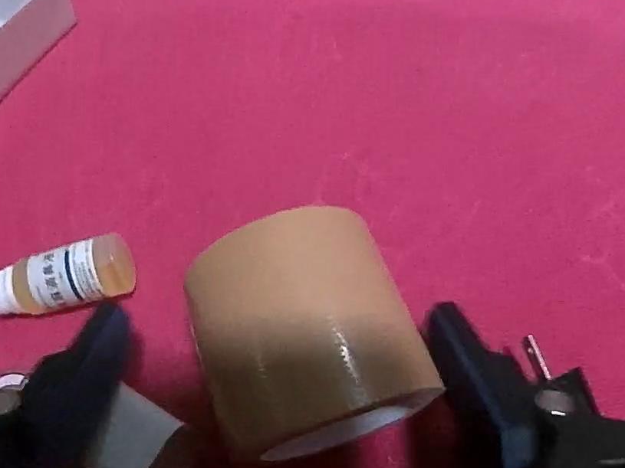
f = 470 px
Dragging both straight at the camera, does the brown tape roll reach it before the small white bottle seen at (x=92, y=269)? yes
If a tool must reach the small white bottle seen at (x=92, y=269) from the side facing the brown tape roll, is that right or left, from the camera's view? right
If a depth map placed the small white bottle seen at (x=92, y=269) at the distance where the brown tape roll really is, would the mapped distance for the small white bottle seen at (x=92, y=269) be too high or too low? too low
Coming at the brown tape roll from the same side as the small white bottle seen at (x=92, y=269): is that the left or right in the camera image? left
